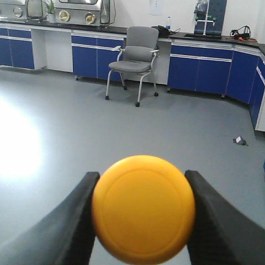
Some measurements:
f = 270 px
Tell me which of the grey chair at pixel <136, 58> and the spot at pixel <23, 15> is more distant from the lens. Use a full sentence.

Of the grey chair at pixel <136, 58> and the spot at pixel <23, 15>, the one farther from the camera is the spot at pixel <23, 15>.

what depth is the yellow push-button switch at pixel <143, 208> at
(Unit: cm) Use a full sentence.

The yellow push-button switch at pixel <143, 208> has a depth from the camera of 7.6 cm.

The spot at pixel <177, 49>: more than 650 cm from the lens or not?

no

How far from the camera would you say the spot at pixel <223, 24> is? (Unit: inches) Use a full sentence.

In this image, the depth of the spot at pixel <223, 24> is roughly 156.5 in.

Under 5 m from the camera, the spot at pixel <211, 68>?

yes

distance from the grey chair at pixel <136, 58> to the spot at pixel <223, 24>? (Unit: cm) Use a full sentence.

The distance separating the grey chair at pixel <136, 58> and the spot at pixel <223, 24> is roughly 146.4 cm.

